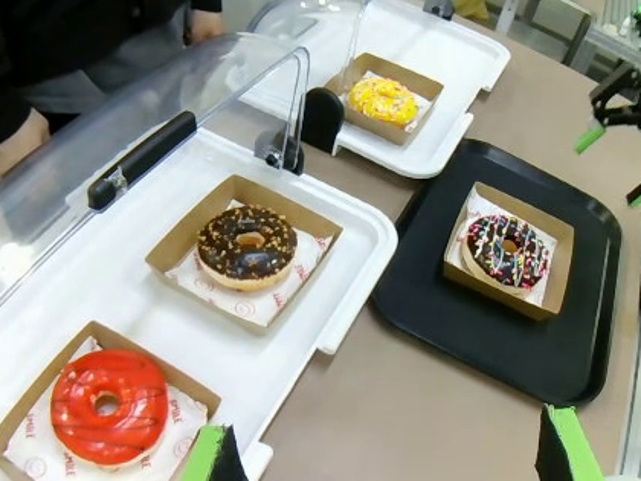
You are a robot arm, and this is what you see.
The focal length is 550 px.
(1) How far back from the lens is the surface at (148, 112) (metres)?
Solution: About 0.369 metres.
(2) Does the camera see the yellow donut at (383, 101) from a shorter distance than the surface at (269, 231)? Return a boolean.
Solution: False
(3) Depth of the surface at (502, 304) from the viewer (metres)?
Solution: About 0.551 metres.
(4) Is the surface at (287, 164) less than 0.92 metres out from the lens? Return a boolean.
Solution: True
(5) which one is more distant the surface at (45, 72) or the surface at (399, 330)
Solution: The surface at (45, 72).
(6) How far does the camera sit from the surface at (595, 440) (metres)?
Solution: About 0.458 metres.
